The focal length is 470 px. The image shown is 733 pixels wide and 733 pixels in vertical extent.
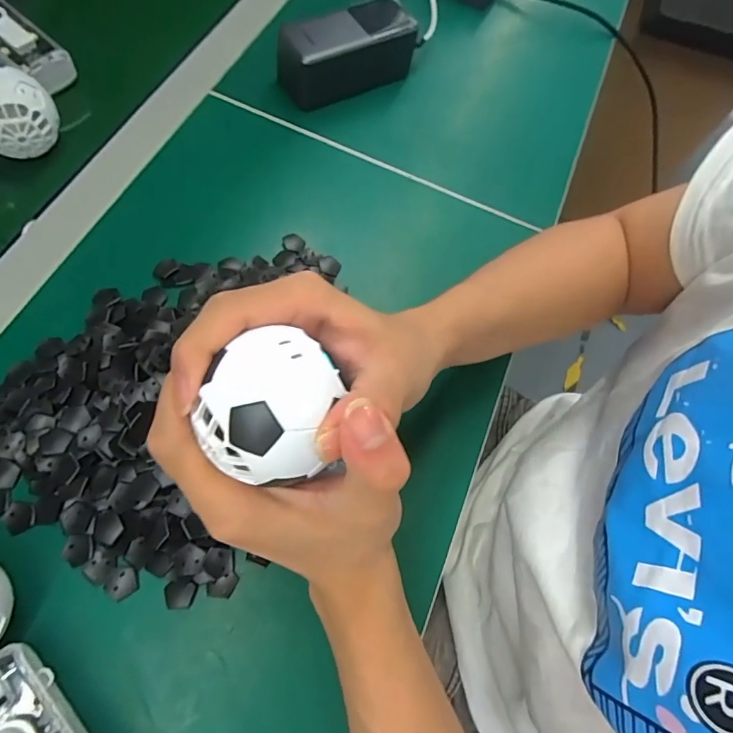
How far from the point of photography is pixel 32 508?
0.290 metres

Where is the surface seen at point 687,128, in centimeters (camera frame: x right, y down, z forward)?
(73.7, -54.5, 112.6)

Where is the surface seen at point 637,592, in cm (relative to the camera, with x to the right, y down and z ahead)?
(12.3, 10.4, 21.8)

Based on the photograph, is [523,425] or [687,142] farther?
[687,142]

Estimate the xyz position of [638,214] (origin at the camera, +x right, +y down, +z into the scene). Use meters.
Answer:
(0.191, -0.105, 0.342)

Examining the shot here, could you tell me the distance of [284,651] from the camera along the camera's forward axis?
0.289 meters

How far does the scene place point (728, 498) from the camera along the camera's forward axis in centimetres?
20.1

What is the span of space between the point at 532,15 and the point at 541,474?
536mm

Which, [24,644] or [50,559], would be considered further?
[50,559]

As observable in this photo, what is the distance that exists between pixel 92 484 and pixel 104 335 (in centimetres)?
10.5

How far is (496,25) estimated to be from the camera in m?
0.566

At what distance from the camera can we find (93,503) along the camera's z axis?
11.50 inches

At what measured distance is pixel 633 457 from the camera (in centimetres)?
25.8

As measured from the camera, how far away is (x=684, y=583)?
0.670ft

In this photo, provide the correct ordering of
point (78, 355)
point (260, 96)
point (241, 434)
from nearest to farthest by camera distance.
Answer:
1. point (241, 434)
2. point (78, 355)
3. point (260, 96)

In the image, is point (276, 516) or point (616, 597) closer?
point (276, 516)

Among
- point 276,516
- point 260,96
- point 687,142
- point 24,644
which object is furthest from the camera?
point 687,142

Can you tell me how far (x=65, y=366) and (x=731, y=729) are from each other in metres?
0.393

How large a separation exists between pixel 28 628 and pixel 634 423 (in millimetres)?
361

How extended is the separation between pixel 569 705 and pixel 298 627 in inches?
6.49

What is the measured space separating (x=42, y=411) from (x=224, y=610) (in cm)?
17.6

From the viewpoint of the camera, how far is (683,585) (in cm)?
20.5

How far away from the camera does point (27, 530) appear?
11.19 inches
